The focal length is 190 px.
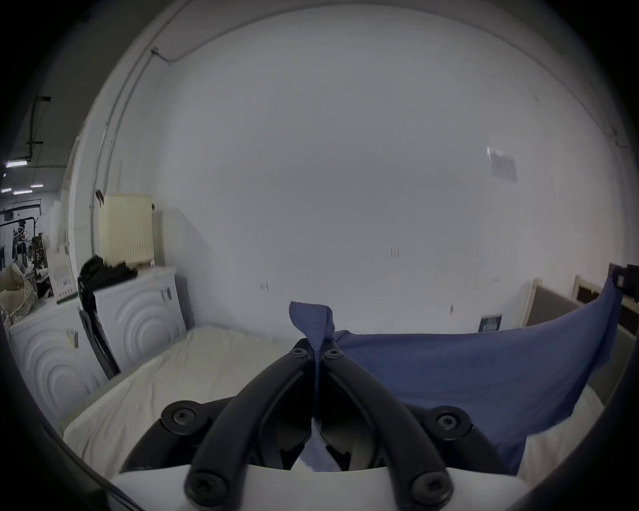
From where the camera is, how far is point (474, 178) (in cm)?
67.5

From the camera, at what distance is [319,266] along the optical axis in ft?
2.891

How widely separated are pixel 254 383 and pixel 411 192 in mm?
883

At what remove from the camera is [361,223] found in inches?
32.16

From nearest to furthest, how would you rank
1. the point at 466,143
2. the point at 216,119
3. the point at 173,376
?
the point at 173,376, the point at 466,143, the point at 216,119

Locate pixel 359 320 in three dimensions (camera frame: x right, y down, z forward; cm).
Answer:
(19.5, 31.6, 88.3)

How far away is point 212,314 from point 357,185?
1141 mm

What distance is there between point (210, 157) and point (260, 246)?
648mm

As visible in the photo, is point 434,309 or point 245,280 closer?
point 434,309

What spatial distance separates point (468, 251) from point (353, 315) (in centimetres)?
65.7

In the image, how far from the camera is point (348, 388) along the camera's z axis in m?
0.063

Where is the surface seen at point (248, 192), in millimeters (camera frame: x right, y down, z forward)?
(-365, -328, 897)

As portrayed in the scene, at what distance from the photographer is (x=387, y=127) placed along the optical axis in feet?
2.367

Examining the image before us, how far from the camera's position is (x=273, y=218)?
891mm

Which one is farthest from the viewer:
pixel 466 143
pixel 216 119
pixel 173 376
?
pixel 216 119

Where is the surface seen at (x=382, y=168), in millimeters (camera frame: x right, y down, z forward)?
(279, -393, 761)

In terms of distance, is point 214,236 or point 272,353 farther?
point 214,236

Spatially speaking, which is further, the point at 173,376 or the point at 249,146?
the point at 249,146

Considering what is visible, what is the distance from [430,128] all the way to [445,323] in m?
0.987

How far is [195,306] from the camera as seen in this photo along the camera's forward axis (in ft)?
3.610

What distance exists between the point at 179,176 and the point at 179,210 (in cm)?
23.7

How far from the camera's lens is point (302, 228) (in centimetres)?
87.0

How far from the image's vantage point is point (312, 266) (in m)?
0.889
